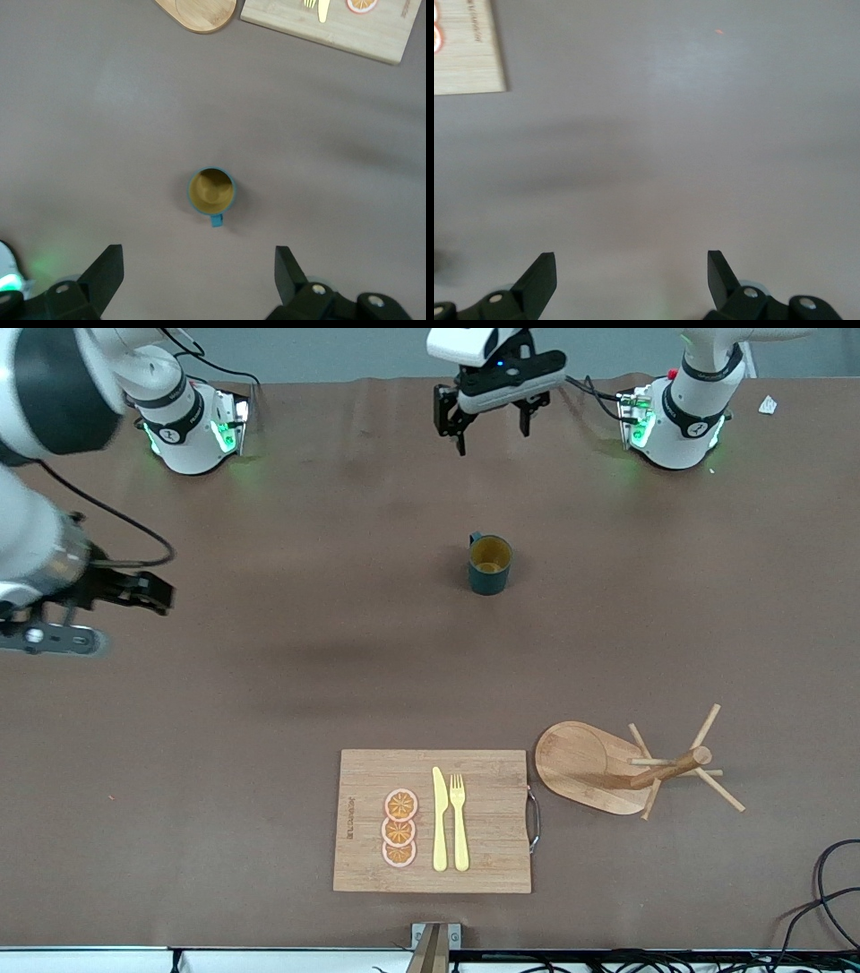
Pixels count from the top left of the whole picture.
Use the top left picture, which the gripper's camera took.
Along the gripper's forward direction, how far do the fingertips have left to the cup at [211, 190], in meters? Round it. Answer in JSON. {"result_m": 0.35}
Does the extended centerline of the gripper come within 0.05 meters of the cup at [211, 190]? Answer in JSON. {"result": true}
